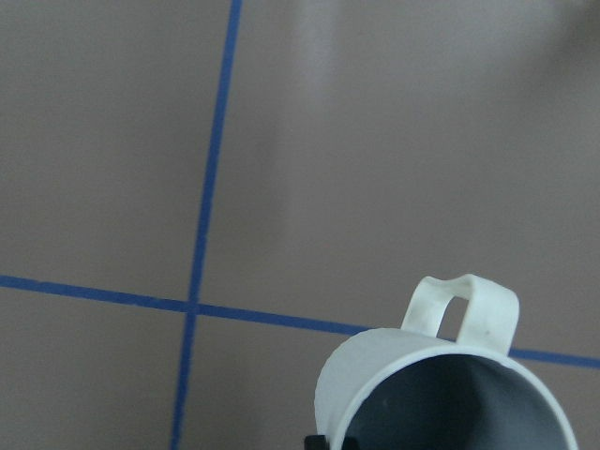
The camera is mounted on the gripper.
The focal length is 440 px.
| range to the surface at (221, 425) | 38.6 cm |
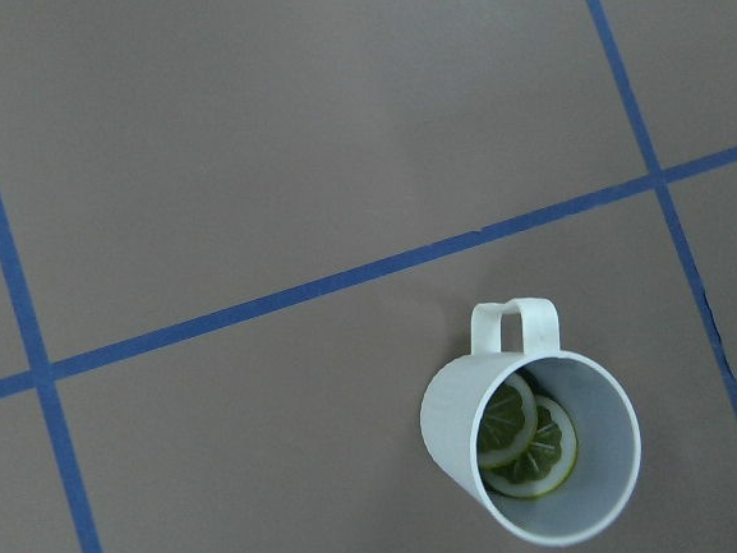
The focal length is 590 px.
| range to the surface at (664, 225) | 40.0 cm |
